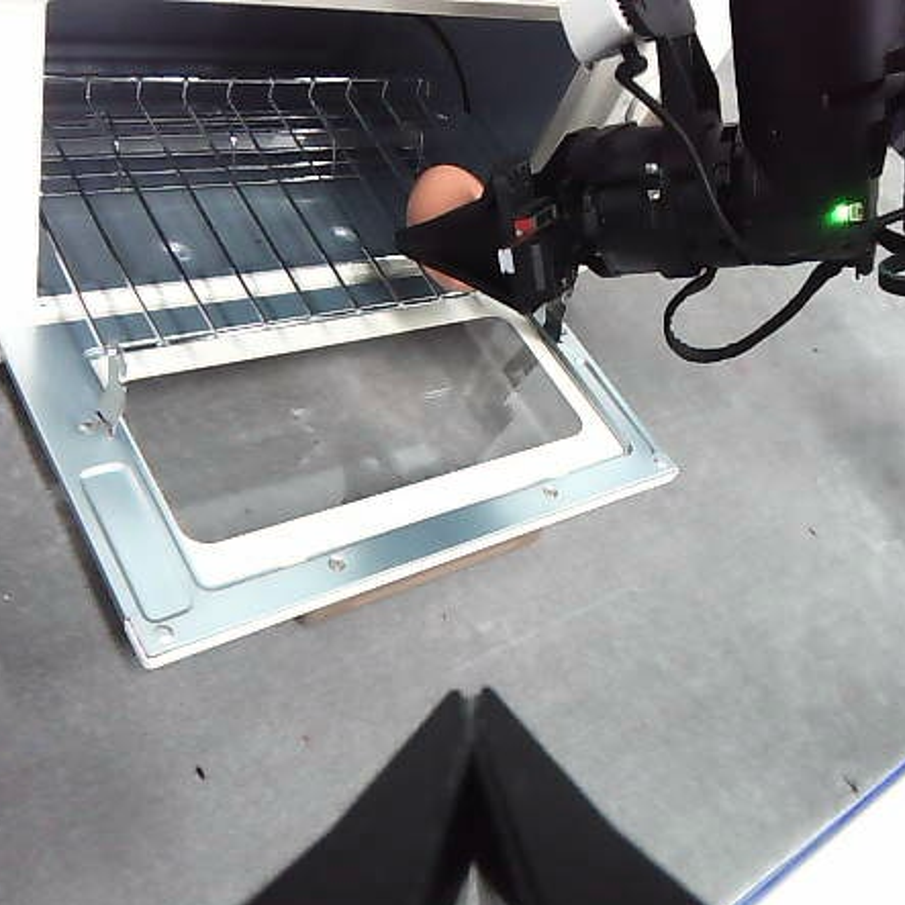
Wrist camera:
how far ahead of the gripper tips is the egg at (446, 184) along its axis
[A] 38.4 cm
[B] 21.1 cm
[A] 38.4 cm
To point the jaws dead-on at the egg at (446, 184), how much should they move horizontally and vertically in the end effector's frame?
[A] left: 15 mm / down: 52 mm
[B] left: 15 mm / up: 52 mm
[B] left: 15 mm / up: 52 mm
